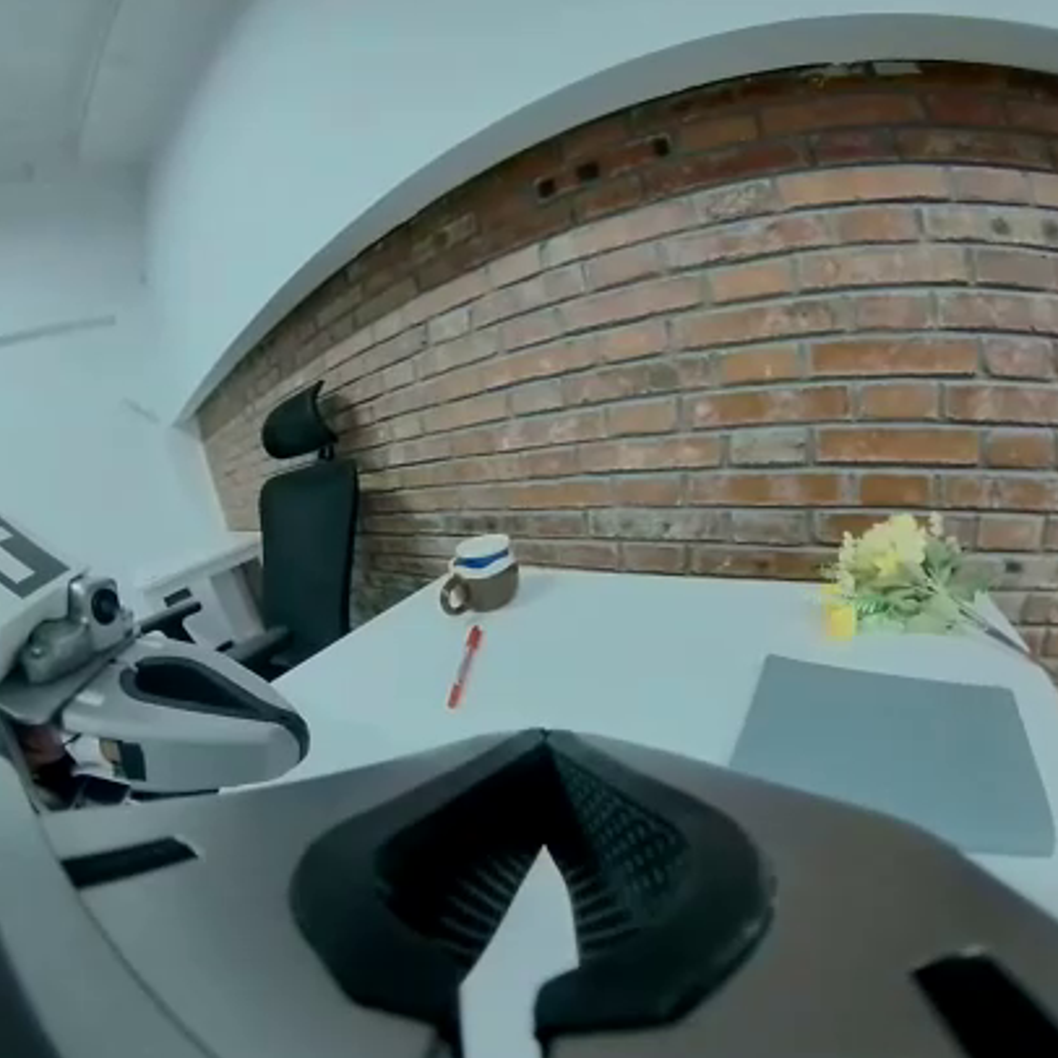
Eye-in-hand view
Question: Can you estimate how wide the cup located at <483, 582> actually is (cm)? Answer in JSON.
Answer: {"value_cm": 9.0}

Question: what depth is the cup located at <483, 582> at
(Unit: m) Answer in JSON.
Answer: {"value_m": 0.510}

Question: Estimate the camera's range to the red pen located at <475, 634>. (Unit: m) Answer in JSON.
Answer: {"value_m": 0.472}

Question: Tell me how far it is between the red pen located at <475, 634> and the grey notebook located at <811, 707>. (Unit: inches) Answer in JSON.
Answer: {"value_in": 14.3}

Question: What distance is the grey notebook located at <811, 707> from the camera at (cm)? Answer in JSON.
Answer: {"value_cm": 26.9}

